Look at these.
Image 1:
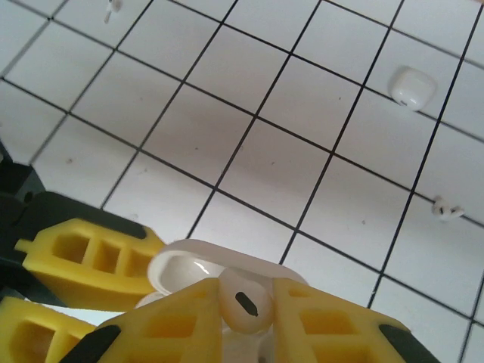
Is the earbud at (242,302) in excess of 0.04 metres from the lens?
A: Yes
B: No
A
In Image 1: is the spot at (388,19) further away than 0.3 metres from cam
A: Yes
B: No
A
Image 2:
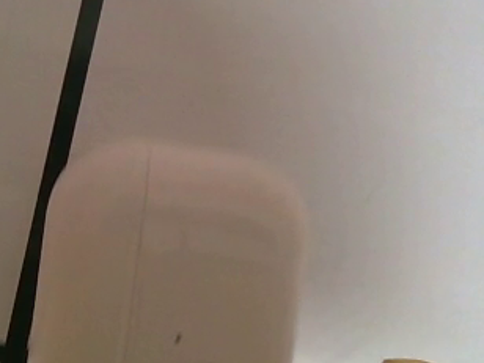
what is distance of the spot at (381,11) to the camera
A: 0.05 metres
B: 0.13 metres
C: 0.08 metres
B
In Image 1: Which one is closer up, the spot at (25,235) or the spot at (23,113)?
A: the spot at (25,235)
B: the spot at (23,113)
A
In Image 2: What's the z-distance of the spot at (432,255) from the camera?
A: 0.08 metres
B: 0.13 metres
B
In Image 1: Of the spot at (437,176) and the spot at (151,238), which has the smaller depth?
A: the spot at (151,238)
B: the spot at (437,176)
A
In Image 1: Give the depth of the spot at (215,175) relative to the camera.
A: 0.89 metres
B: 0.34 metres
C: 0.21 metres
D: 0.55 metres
B
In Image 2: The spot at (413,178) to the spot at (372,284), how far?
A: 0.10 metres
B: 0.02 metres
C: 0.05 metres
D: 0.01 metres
B
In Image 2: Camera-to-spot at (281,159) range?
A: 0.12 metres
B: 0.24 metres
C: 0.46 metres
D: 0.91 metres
A
